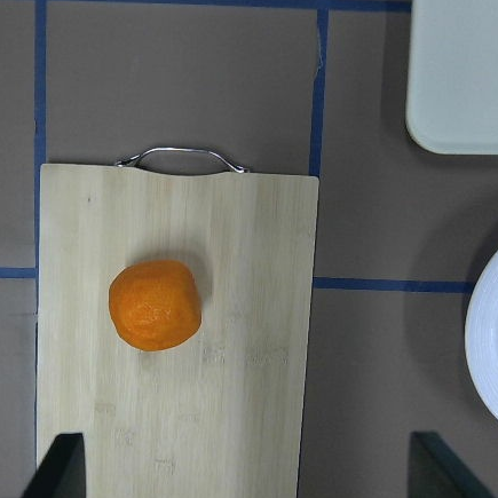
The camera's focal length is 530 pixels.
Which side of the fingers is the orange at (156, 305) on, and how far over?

left 4.8 cm

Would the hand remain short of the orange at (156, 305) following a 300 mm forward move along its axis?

no

